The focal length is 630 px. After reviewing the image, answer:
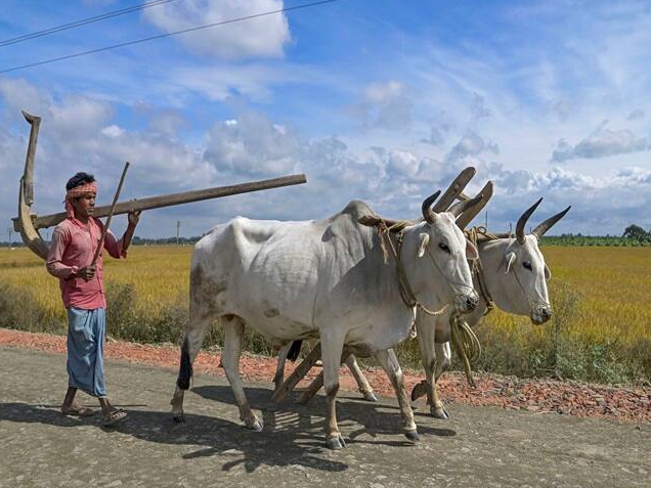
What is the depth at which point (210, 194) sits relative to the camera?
6.21m

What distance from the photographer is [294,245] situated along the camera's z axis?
18.7ft

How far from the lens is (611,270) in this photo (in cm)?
3120

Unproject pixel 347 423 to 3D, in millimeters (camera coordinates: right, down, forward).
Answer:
(214, 1730, 6105)

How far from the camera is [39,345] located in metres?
11.1

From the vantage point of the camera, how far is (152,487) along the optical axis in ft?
14.3

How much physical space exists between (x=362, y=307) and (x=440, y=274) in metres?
0.71

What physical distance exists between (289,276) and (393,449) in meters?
1.69

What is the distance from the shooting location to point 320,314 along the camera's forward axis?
5349mm

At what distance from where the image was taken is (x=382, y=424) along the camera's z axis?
6.09 meters

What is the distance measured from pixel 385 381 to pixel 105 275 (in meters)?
19.5

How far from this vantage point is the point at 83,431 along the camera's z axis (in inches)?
221

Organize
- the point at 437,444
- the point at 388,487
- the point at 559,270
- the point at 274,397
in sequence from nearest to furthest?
the point at 388,487, the point at 437,444, the point at 274,397, the point at 559,270

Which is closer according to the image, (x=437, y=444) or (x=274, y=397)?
(x=437, y=444)

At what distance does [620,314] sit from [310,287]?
10.3 metres

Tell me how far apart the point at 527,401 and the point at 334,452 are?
2786mm

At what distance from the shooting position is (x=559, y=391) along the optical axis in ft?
23.8

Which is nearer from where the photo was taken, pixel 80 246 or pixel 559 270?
pixel 80 246

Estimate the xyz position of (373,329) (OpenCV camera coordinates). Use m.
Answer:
(0.41, 0.74, 5.43)

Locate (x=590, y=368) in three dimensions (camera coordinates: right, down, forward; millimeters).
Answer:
(3498, 1652, 8266)

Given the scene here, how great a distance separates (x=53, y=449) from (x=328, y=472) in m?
2.24

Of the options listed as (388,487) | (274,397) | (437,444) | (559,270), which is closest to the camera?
(388,487)
